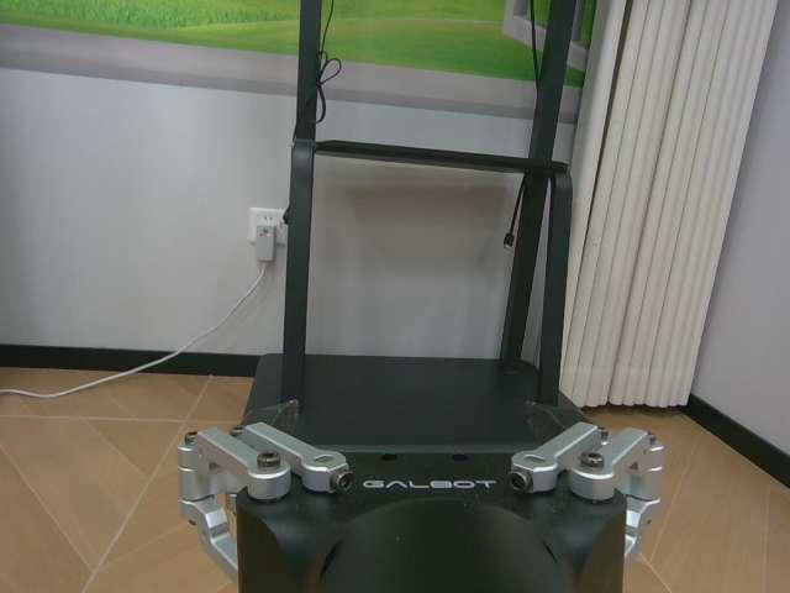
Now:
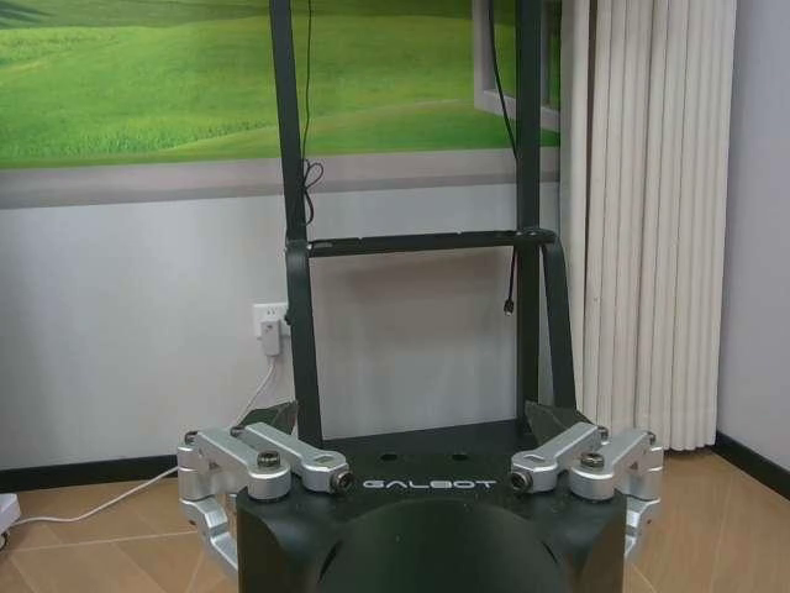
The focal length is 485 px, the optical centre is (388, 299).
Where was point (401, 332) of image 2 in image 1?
[397, 257]
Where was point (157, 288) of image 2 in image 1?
[154, 176]
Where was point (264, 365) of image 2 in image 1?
[255, 271]
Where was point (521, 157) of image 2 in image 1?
[543, 90]
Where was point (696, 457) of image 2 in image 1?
[666, 415]
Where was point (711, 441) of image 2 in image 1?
[683, 402]
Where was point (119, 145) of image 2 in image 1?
[128, 15]
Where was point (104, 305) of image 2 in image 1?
[97, 187]
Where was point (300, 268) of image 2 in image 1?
[305, 165]
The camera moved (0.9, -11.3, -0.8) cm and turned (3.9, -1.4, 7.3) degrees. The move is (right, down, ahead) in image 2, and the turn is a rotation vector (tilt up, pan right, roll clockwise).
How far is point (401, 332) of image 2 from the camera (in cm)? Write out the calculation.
Same point in image 1: (397, 257)
Lens distortion: small
Corrected for the turn = (397, 257) rotated by (-3.9, 1.4, -7.3) degrees = (405, 288)
Shift in y = 288 − 332 = -44 px
Pixels from centre = 288 − 299 = -11 px
Depth = (focal length × move down − pixels from centre × move ahead) / shift = (485 × (-11.3) − (-11) × (-0.8)) / (-44) = (-5480.5 − 8.8) / (-44) = -5489.3 / (-44) = 124.8 cm
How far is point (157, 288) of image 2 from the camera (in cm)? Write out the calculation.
Same point in image 1: (154, 176)
Lens distortion: small
Corrected for the turn = (154, 176) rotated by (-3.9, 1.4, -7.3) degrees = (160, 241)
Shift in y = 241 − 288 = -47 px
Pixels from centre = 241 − 299 = -58 px
Depth = (focal length × move down − pixels from centre × move ahead) / shift = (485 × (-11.3) − (-58) × (-0.8)) / (-47) = (-5480.5 − 46.4) / (-47) = -5526.9 / (-47) = 117.6 cm
